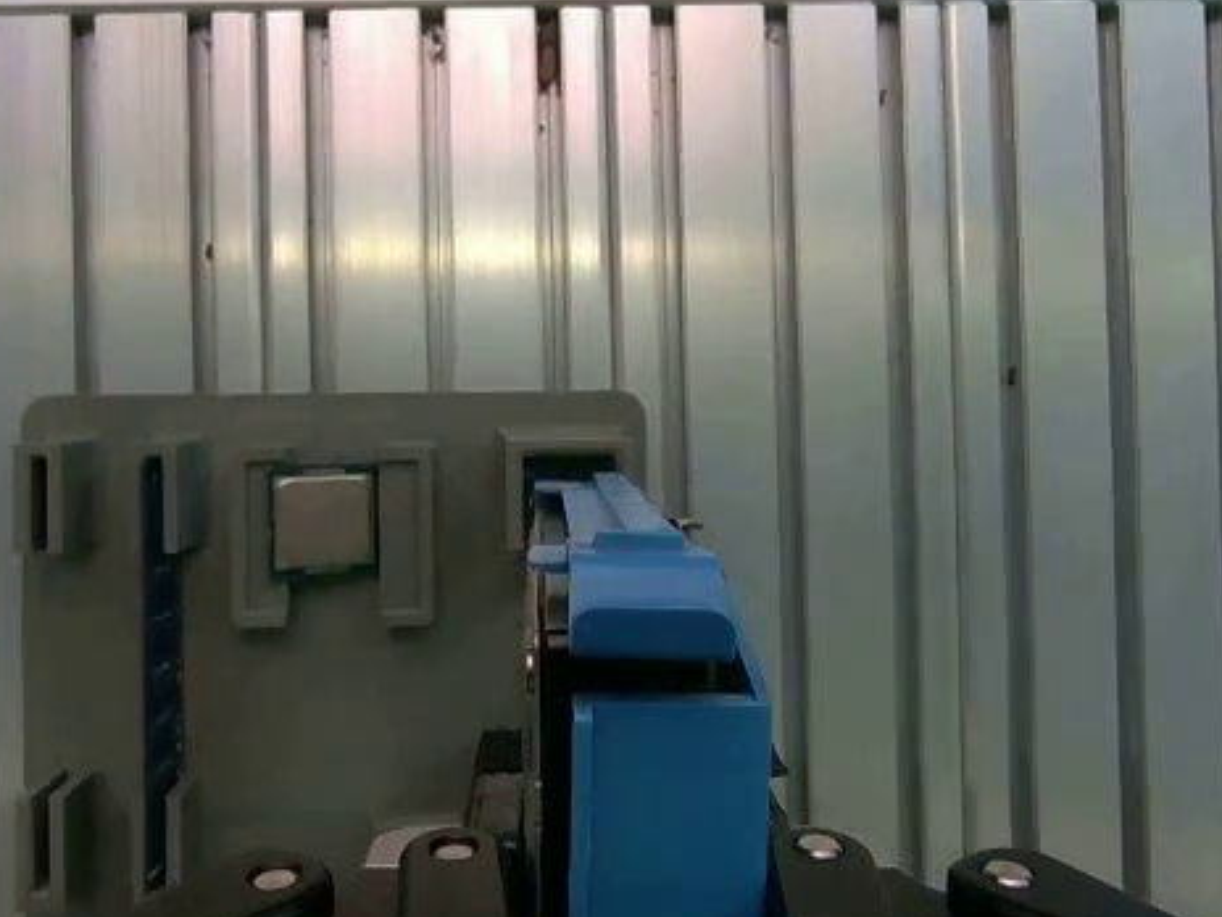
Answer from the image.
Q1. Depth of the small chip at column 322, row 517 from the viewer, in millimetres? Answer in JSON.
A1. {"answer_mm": 340}

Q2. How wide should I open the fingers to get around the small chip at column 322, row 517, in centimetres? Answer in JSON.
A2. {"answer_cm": 3.3}

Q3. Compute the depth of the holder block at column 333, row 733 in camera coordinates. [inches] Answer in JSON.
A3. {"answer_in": 13.7}

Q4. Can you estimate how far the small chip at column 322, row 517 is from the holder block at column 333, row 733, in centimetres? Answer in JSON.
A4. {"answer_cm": 7.3}

